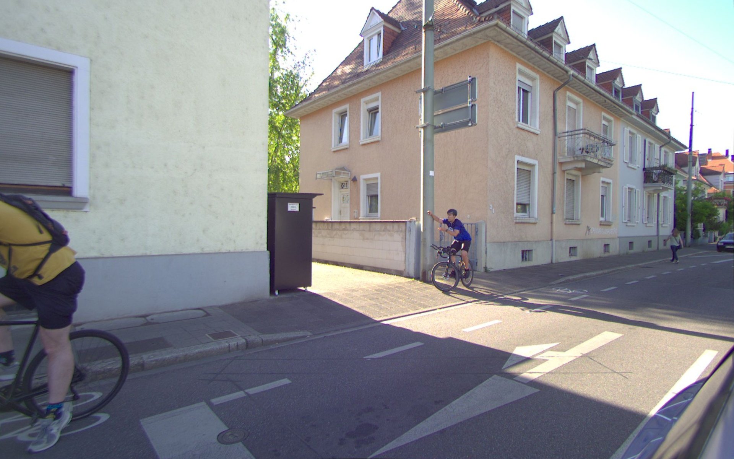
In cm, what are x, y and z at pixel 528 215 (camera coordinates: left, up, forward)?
(-598, 33, 1359)

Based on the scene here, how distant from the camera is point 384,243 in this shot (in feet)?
35.4

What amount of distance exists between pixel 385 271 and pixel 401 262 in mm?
636

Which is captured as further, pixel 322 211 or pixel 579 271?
pixel 322 211

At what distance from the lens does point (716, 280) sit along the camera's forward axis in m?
11.0

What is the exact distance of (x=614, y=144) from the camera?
1959 centimetres

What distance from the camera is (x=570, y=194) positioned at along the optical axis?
16.6m

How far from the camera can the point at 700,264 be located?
51.8ft

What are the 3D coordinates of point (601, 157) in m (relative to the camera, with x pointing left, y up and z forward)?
(-9.78, 2.67, 15.52)

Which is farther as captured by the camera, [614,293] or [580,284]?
[580,284]

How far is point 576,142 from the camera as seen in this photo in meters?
16.8

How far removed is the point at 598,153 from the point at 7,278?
68.4ft

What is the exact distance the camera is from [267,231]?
25.0ft

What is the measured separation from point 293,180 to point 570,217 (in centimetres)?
1969

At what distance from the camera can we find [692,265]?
608 inches

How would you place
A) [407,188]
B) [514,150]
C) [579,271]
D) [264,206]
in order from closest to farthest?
1. [264,206]
2. [579,271]
3. [514,150]
4. [407,188]

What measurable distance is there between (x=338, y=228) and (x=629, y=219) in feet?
59.0

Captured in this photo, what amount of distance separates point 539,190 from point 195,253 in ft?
40.9

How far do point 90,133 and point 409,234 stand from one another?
7057 millimetres

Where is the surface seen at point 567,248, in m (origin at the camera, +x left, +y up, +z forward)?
(-8.57, -0.94, 15.85)

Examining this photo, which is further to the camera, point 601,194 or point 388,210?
point 601,194

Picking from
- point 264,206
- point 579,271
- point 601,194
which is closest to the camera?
point 264,206

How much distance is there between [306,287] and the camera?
796 cm
